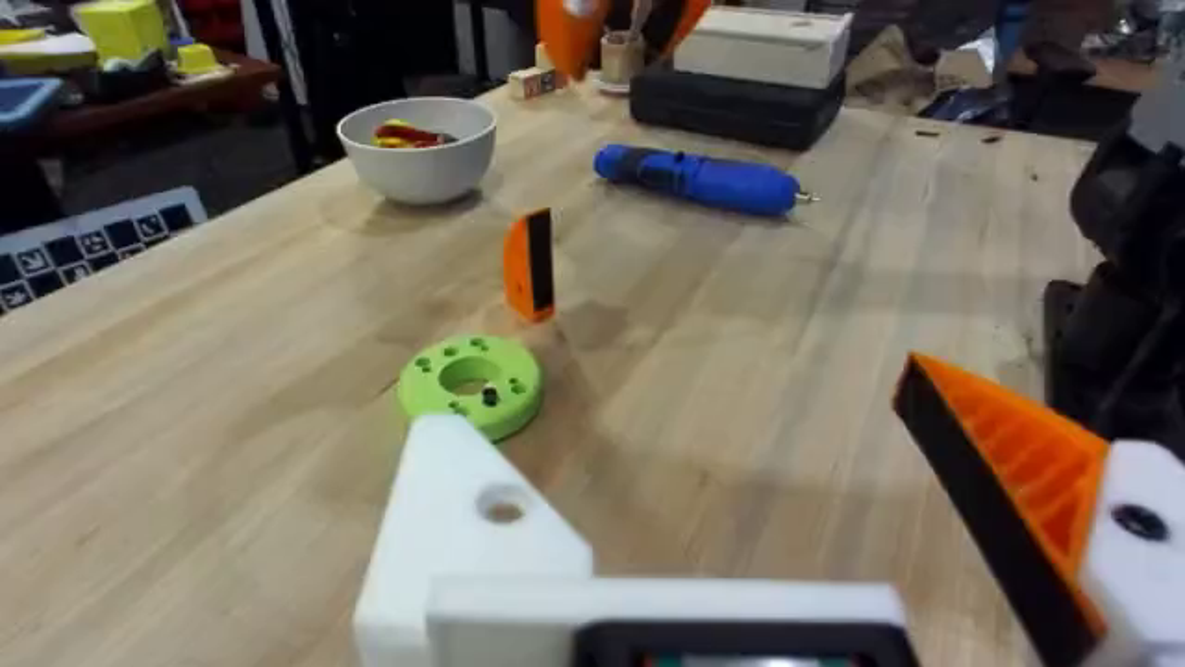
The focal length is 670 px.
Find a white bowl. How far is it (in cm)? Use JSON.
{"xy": [417, 175], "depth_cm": 60.7}
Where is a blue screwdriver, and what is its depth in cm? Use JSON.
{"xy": [754, 188], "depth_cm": 61.8}
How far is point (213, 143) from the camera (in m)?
3.266
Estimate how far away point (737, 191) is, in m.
0.625
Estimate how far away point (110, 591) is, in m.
0.322
